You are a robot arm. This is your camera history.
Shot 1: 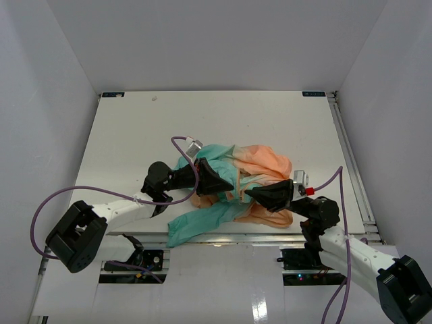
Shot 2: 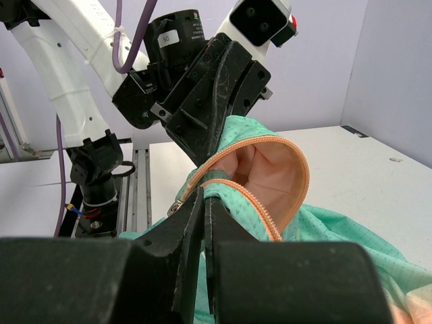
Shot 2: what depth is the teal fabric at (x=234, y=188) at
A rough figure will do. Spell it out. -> Fourteen centimetres
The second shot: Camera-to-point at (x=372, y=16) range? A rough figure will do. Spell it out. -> Seventy-eight centimetres
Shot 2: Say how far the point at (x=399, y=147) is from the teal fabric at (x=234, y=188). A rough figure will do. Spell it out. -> Eighty-two centimetres
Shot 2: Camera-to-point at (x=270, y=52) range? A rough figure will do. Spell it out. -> Seventy-nine centimetres
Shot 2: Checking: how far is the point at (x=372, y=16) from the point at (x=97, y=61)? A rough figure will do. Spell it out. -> Eighty-two centimetres
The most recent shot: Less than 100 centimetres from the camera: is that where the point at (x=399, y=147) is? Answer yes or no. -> Yes
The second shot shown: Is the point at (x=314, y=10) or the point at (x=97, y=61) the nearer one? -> The point at (x=97, y=61)
